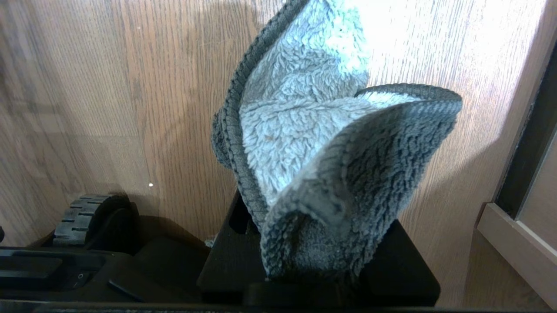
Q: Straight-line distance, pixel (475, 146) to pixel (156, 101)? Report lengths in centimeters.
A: ~59.9 cm
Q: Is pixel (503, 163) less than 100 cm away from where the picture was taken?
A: yes
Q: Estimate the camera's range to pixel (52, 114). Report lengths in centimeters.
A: ~49.6 cm
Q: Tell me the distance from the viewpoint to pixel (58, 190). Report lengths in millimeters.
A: ~561 mm
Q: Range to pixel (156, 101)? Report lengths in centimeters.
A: ~47.8 cm
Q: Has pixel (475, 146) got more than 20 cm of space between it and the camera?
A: yes
